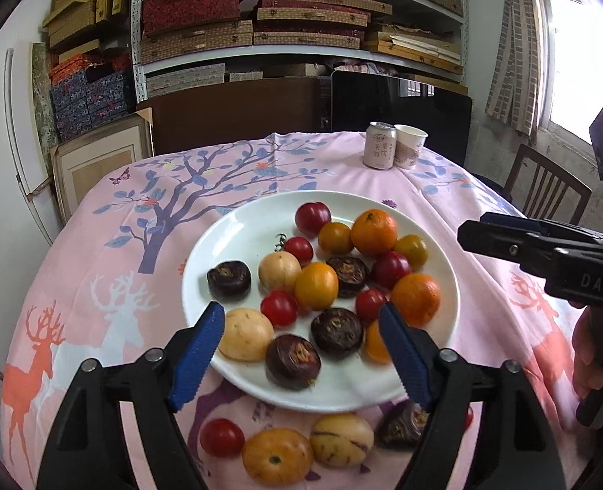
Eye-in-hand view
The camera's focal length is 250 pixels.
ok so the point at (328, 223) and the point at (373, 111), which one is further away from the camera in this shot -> I'd go with the point at (373, 111).
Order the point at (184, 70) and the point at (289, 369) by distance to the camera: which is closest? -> The point at (289, 369), it seems.
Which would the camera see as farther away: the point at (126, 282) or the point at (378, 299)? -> The point at (126, 282) is the farther one.
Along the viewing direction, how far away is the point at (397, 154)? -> Maybe 0.473 metres.
